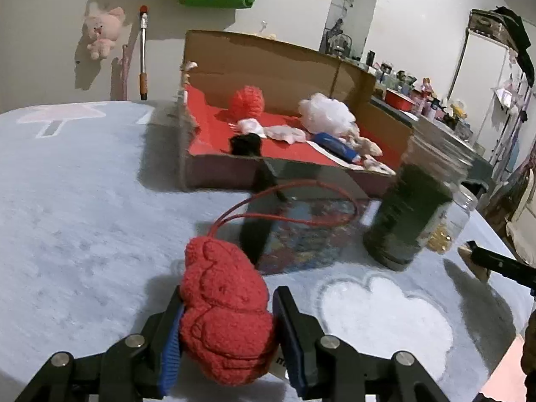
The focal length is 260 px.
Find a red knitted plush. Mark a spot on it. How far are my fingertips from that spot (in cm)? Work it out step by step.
Where the fingertips would meet: at (231, 294), depth ≈ 13.1 cm
Red knitted plush: at (227, 331), depth ≈ 8.7 cm
Ahead = object depth − fingertip depth = 8.7 − 13.1 = -4.4 cm
Right of the fingertips ≈ -0.1 cm
Down from the fingertips ≈ 0.2 cm
Straight-line distance = √(ahead² + right² + down²) = √((-4.4)² + (-0.1)² + 0.2²) = 4.4 cm
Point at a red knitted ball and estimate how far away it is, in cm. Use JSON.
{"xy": [246, 104], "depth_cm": 34.4}
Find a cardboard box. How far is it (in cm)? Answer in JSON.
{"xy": [288, 73], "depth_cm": 39.4}
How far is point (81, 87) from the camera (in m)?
0.989
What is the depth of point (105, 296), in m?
0.137
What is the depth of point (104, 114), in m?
0.334
